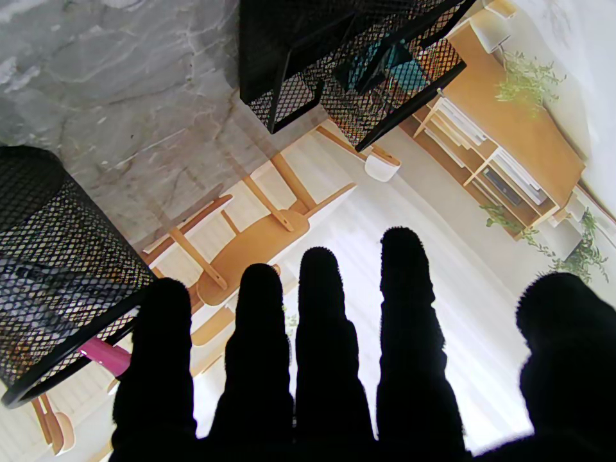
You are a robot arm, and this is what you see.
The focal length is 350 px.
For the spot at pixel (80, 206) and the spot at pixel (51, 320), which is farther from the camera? the spot at pixel (80, 206)
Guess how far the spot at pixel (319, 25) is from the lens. roughly 193mm
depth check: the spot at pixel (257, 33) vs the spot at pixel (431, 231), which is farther the spot at pixel (431, 231)
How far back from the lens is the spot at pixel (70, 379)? roughly 455mm
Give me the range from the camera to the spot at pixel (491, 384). roughly 439mm
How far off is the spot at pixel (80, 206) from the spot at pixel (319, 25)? roughly 163mm
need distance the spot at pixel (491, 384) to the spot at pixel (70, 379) roughly 535mm
